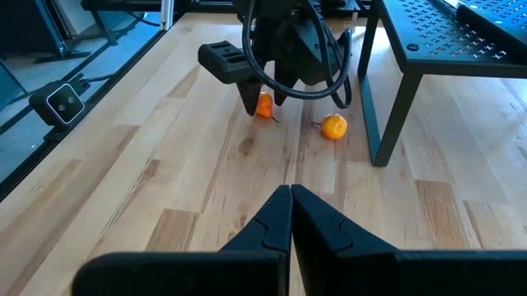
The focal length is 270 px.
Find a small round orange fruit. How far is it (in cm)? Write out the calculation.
Pixel: (333, 124)
Edges: (320, 126), (347, 126)
Size in pixels = 347 - 320 = 27 px
Real size ~ 3.2 cm
Depth = focal length * real size / size in pixels = 270 * 3.2 / 27 = 32.0 cm
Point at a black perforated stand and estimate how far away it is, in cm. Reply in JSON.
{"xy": [438, 46], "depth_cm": 22.7}
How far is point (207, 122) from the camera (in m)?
0.373
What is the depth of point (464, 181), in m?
0.292
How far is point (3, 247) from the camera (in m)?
0.252
